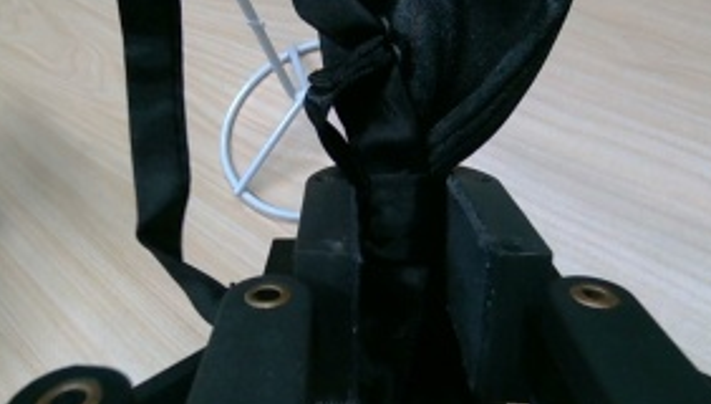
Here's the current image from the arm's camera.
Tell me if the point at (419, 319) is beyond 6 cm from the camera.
yep
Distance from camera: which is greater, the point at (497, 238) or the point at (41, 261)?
point at (41, 261)
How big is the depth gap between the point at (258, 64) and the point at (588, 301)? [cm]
31.1
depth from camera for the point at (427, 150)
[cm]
9.9
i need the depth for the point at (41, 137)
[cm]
40.6
